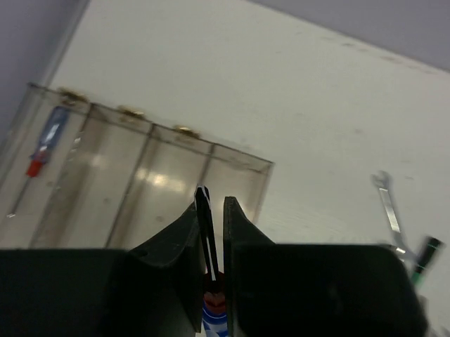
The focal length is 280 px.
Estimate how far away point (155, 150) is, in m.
0.381
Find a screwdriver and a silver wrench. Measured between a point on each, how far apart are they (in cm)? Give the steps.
Screwdriver: at (55, 124), depth ≈ 38.4 cm
Silver wrench: at (382, 180), depth ≈ 38.3 cm
Gap across the image ≈ 46.7 cm
Depth gap = 38.4 - 38.3 = 0.1 cm
Total distance = √(gap across the image² + depth gap²) = √(46.7² + 0.1²) = 46.7 cm
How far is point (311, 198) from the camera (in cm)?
37.8
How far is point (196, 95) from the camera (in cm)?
39.5
